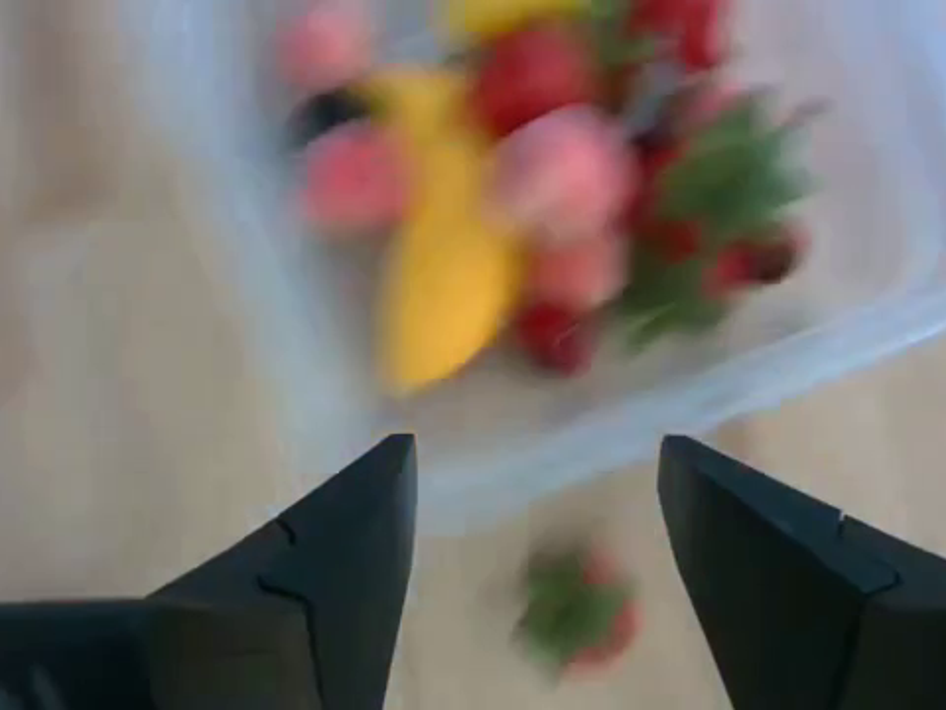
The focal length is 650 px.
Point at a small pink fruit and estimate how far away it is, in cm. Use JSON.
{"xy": [328, 32], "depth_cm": 18.8}
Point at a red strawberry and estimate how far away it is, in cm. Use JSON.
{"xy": [533, 79], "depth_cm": 16.3}
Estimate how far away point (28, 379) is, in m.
0.21
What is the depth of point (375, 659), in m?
0.08
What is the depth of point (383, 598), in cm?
8.2
